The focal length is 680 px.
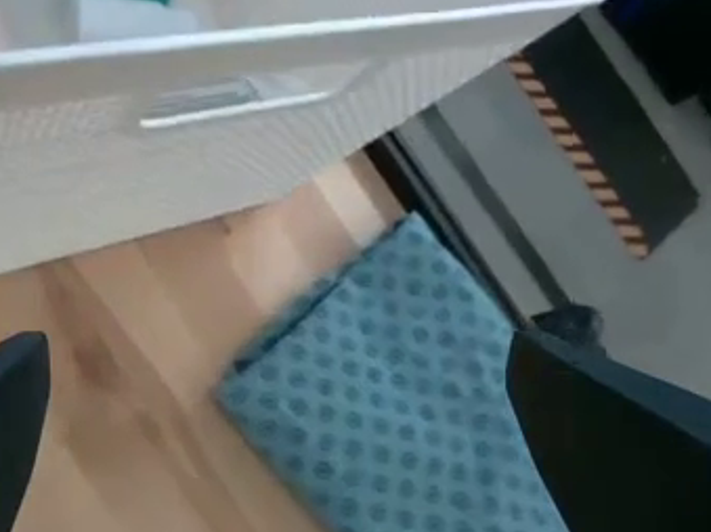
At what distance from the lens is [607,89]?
242.6 centimetres

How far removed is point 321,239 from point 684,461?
0.357 m

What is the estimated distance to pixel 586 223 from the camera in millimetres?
2163

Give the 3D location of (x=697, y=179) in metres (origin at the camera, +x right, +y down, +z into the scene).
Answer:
(1.138, -0.297, 2.540)

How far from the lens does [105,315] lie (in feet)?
1.097

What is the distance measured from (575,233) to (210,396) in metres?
1.912

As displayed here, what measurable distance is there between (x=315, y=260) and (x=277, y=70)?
0.783ft

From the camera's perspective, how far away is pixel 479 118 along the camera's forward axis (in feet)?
6.767

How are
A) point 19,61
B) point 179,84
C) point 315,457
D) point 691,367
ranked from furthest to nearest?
point 691,367 → point 315,457 → point 179,84 → point 19,61

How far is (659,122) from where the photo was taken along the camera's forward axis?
252.9 centimetres

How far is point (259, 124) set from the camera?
23.6 cm

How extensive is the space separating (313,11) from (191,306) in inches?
6.82

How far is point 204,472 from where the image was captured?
0.340m

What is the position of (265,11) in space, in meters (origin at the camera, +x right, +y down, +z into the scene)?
(-0.053, -0.148, 0.392)

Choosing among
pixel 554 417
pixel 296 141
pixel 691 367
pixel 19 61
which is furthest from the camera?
pixel 691 367

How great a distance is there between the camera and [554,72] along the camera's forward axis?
231.1 cm

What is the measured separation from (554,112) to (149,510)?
2.123 metres

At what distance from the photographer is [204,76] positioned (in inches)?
6.79

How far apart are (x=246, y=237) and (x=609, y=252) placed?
1947mm

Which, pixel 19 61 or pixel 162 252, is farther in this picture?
pixel 162 252

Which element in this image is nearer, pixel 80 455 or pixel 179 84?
pixel 179 84

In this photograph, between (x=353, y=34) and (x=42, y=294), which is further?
(x=42, y=294)

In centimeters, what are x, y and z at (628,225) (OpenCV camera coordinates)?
(80.8, -12.5, 223.9)
